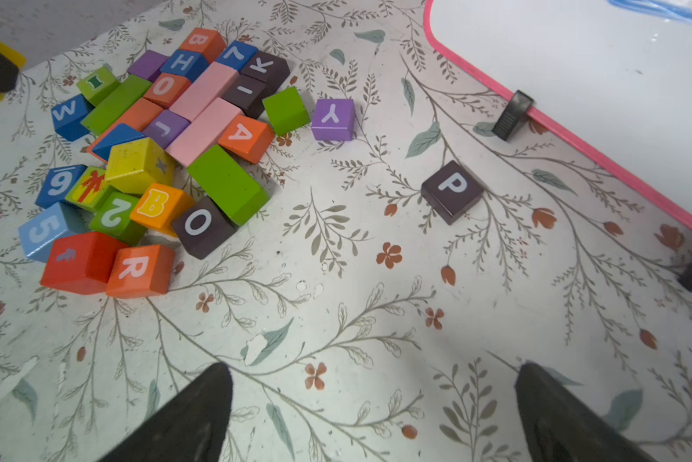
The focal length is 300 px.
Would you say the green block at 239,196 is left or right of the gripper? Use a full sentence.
The lateral correction needed for the green block at 239,196 is to the left.
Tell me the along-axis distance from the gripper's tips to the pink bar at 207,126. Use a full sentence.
The forward distance from the fingertips along the approach axis to the pink bar at 207,126 is 18.0 centimetres.
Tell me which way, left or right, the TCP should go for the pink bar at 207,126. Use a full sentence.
To bring the tool in line with the pink bar at 207,126, nudge it left.
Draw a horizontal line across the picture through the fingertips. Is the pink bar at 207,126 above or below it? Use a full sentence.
In the picture, the pink bar at 207,126 is above the fingertips.
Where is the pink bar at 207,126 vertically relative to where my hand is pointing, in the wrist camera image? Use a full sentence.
From the hand camera's perspective, the pink bar at 207,126 is offset from the gripper centerline by 4.1 centimetres up.
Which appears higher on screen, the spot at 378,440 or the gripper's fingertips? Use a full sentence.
In the photo, the gripper's fingertips appear higher than the spot at 378,440.
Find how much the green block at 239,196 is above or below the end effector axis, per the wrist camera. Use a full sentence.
Aligning the fingers with the green block at 239,196, as seen in the wrist camera, takes a vertical move of 0.6 centimetres up.
